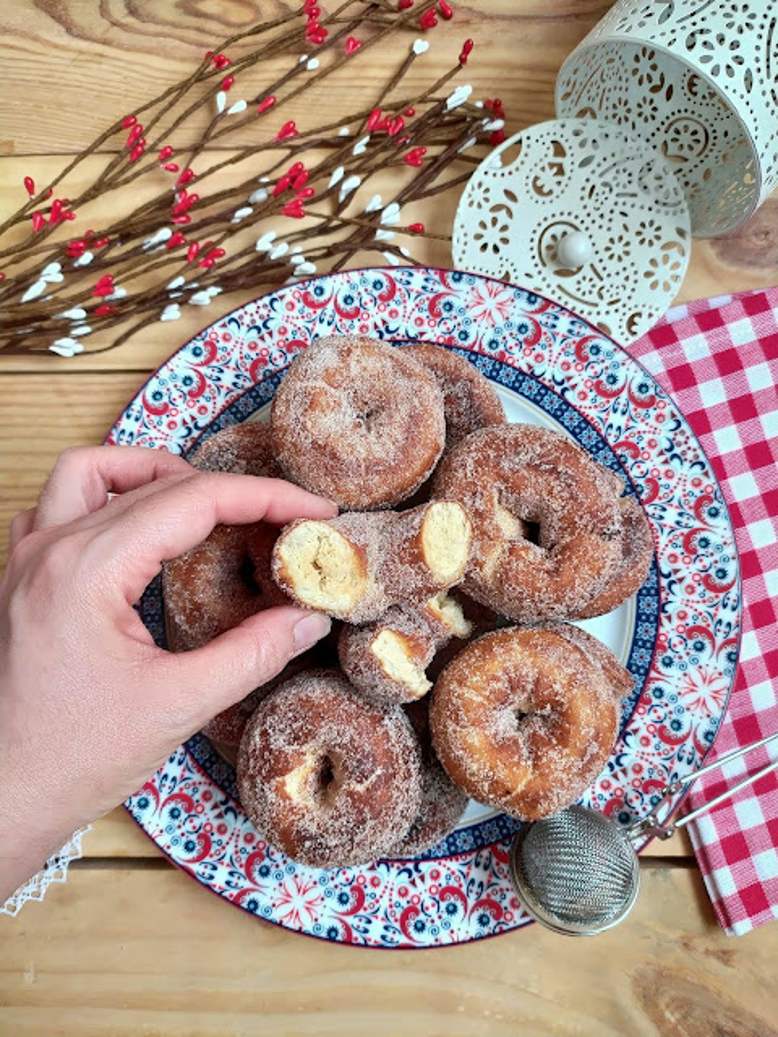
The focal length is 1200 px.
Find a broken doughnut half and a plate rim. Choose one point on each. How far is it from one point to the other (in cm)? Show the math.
Broken doughnut half: pixel (373, 559), depth ~ 41.3 cm
Plate rim: pixel (240, 396), depth ~ 50.1 cm
Difference across the image ~ 8.7 cm
Depth difference = 50.1 - 41.3 = 8.8 cm
Distance = sqrt(difference across the image**2 + depth difference**2) = sqrt(8.7**2 + 8.8**2) = 12.4 cm
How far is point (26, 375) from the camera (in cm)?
53.1
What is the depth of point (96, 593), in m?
0.393
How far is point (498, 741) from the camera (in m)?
0.422
